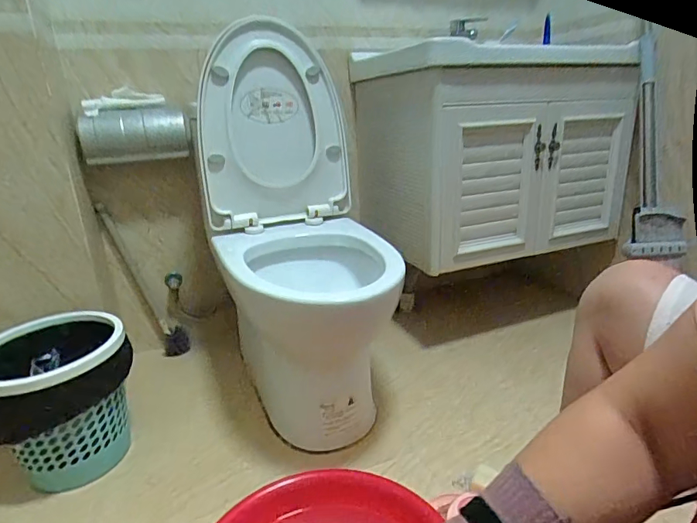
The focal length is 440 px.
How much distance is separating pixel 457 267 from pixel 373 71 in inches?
21.42

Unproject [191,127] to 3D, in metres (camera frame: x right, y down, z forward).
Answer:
(-0.373, -0.319, 1.051)

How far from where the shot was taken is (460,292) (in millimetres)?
1339

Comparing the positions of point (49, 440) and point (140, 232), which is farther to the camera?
point (140, 232)

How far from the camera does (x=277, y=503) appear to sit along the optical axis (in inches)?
26.31

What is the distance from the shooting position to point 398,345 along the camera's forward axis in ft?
4.262

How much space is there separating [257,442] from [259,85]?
2.554 ft

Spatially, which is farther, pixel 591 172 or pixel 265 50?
pixel 591 172

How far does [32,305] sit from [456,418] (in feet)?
3.211

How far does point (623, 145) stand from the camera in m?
1.187

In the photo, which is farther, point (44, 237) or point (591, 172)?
point (591, 172)

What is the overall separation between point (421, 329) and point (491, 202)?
44.9 cm

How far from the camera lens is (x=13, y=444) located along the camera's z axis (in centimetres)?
78.7

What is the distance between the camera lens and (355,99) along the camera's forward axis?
1.301 m

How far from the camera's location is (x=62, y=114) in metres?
0.990

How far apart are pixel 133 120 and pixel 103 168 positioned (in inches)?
5.77

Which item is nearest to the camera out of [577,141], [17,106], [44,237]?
[17,106]

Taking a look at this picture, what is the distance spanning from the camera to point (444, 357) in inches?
49.53

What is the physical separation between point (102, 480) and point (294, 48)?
38.67 inches

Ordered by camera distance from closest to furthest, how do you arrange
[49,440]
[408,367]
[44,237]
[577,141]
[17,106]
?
1. [49,440]
2. [17,106]
3. [44,237]
4. [577,141]
5. [408,367]

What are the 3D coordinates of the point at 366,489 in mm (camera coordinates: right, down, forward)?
(28, 354, 688)

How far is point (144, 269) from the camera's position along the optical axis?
128.0cm

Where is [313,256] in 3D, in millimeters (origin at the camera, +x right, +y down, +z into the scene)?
(-82, -12, 1040)
